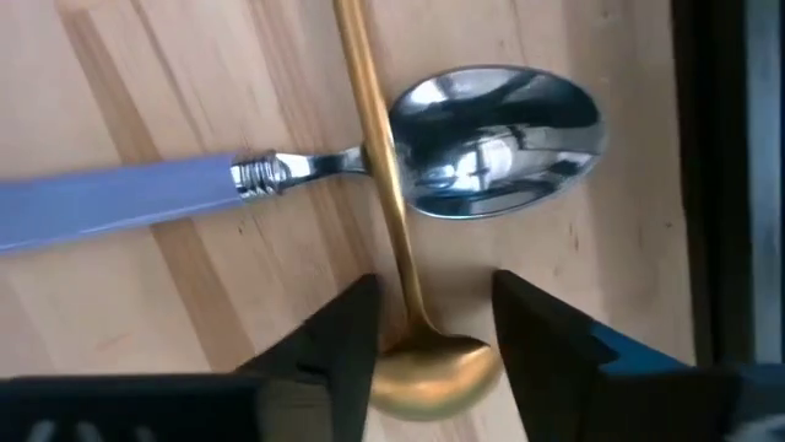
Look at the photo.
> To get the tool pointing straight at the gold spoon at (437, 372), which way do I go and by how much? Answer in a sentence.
Go 0.1 cm to the left and 1.9 cm down.
